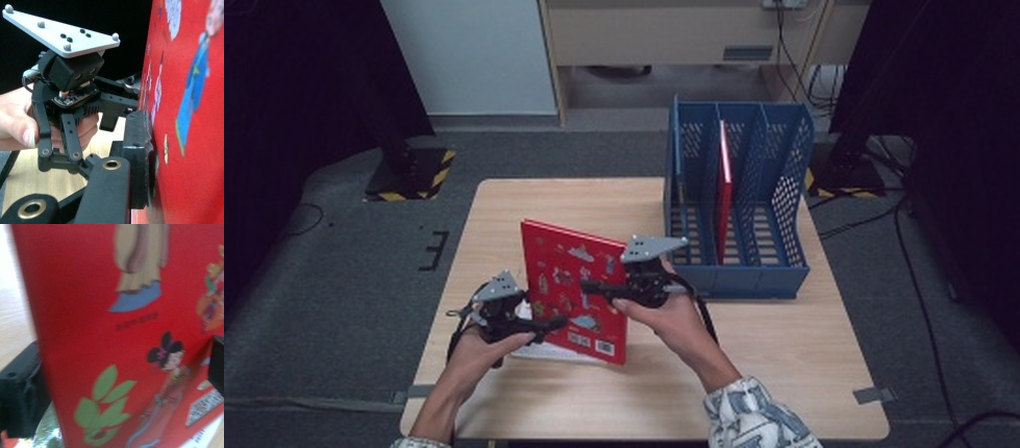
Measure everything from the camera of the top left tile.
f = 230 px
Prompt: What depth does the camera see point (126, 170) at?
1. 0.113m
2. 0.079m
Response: 2. 0.079m

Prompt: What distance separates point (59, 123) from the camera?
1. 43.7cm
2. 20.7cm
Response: 2. 20.7cm

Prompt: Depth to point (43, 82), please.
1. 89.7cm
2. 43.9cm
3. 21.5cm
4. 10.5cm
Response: 3. 21.5cm

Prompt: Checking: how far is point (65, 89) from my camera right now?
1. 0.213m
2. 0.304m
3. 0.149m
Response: 1. 0.213m

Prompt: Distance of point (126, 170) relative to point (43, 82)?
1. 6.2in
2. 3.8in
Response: 1. 6.2in

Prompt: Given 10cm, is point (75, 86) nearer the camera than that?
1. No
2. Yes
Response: 1. No

